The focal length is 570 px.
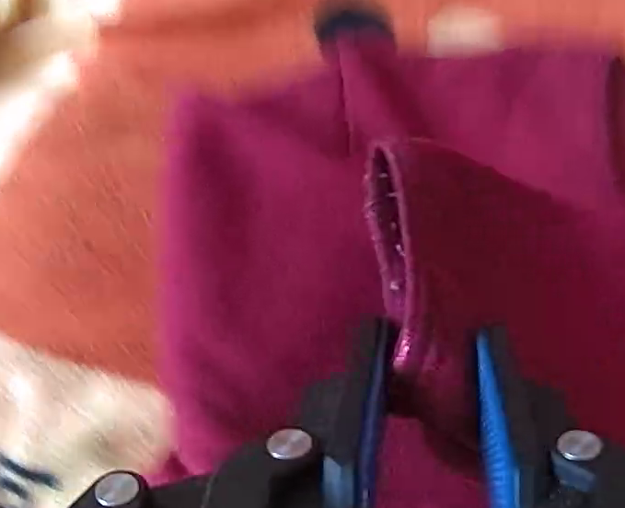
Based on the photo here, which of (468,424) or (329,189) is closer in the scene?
(468,424)

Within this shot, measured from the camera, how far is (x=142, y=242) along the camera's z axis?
0.625ft

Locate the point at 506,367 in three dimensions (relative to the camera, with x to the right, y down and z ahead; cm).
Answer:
(3.6, 2.2, 10.2)

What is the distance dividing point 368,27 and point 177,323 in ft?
0.465

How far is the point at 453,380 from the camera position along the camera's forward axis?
11.2 centimetres

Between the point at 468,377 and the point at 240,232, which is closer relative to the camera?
the point at 468,377

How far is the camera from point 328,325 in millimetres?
169

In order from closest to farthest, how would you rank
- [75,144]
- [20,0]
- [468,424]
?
1. [468,424]
2. [75,144]
3. [20,0]

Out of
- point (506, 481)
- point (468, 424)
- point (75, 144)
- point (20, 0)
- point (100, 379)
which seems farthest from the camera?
point (20, 0)

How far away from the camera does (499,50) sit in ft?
0.681

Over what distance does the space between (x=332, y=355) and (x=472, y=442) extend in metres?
0.062

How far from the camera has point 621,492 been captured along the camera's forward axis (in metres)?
0.065

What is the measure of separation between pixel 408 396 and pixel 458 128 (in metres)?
0.129

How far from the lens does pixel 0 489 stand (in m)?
0.153

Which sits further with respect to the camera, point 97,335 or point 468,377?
point 97,335

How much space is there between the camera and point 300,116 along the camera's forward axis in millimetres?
201

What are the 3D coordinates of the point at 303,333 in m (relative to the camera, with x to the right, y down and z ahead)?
(-0.003, 0.024, 0.167)

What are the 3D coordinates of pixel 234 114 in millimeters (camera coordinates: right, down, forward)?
(-27, -46, 185)

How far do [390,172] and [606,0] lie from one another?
6.95 inches

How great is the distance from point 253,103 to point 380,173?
0.251 feet

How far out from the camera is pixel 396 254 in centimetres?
12.6

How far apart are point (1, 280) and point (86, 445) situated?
0.063 metres

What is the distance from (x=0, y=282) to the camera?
0.177 metres
